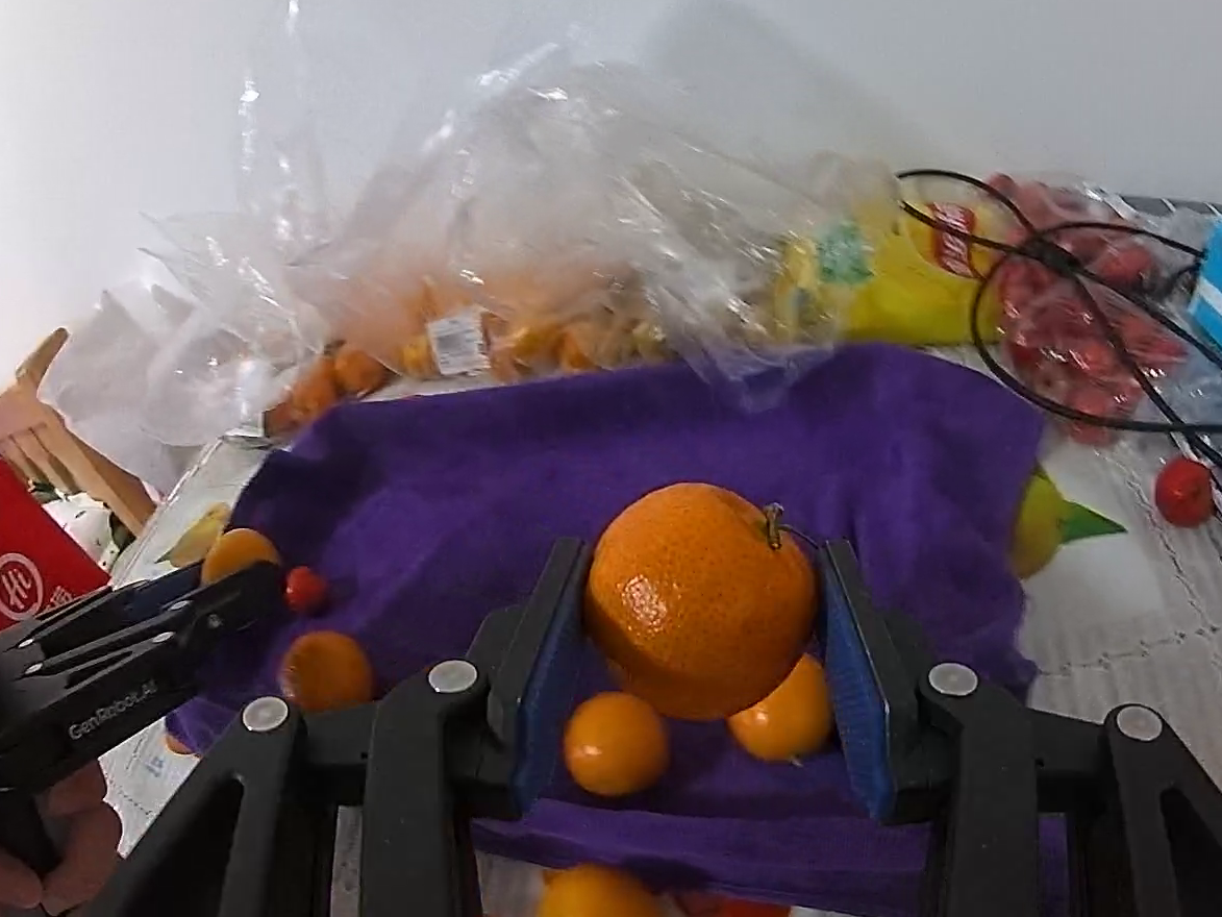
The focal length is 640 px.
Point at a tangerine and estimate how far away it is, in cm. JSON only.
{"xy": [699, 590], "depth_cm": 10.0}
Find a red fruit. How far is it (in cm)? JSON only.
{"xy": [1186, 496], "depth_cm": 19.4}
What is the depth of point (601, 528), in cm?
27.5
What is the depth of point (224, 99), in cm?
39.9
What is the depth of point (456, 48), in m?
0.298
